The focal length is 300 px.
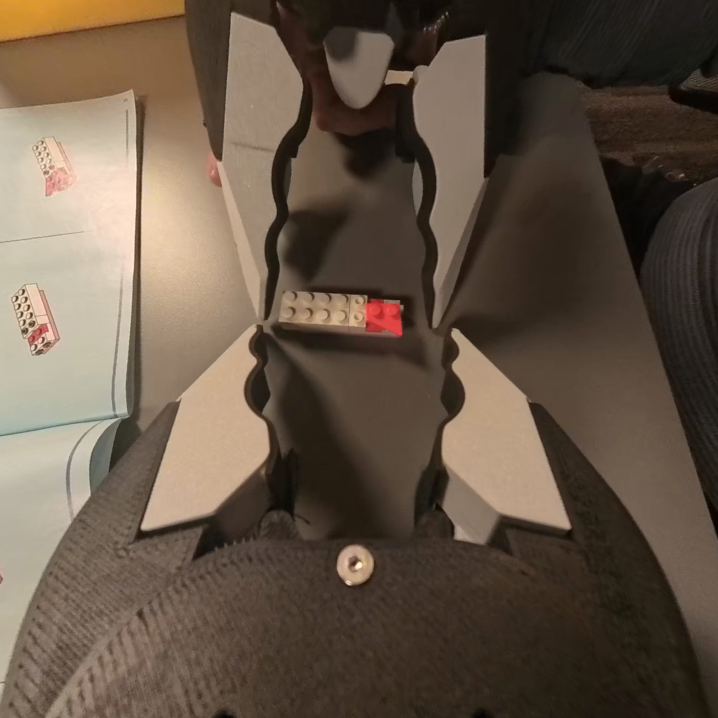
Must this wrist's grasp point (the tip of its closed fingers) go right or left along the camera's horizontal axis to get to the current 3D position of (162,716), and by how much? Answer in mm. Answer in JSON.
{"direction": "left", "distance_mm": 24}

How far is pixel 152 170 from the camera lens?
17.4 centimetres

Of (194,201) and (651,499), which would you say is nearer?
(651,499)

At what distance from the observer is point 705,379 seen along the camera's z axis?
177mm

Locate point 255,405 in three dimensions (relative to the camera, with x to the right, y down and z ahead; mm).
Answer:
(-32, 15, 94)

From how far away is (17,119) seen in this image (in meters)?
0.180

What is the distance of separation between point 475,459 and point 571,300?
0.132 metres

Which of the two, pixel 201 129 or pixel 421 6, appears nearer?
pixel 421 6

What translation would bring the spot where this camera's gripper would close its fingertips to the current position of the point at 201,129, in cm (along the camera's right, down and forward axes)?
(-9.6, -12.4, 3.0)

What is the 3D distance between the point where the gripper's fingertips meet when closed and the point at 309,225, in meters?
0.067

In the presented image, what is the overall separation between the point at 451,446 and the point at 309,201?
0.511 ft

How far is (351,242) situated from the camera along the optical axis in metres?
0.165

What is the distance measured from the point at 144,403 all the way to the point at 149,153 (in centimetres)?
14.9

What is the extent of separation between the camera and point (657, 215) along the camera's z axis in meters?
0.259

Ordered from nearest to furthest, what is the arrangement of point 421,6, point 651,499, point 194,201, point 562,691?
point 562,691 → point 421,6 → point 651,499 → point 194,201

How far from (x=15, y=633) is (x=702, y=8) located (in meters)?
0.442

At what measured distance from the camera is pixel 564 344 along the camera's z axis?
5.99 inches

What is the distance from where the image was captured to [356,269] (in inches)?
6.33

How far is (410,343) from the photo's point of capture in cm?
15.1

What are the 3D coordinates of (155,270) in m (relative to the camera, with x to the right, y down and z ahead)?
(-0.107, -0.046, 0.158)

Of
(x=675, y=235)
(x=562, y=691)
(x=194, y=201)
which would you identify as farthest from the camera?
(x=675, y=235)

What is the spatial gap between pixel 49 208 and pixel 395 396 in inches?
8.36

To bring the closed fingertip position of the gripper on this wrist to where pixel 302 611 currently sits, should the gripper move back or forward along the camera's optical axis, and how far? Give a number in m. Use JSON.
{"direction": "back", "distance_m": 0.107}

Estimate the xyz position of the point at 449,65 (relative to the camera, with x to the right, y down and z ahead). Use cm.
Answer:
(3.0, -9.7, 10.0)

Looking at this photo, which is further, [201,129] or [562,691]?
[201,129]

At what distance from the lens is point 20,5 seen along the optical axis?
0.184m

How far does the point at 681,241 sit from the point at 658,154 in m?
1.265
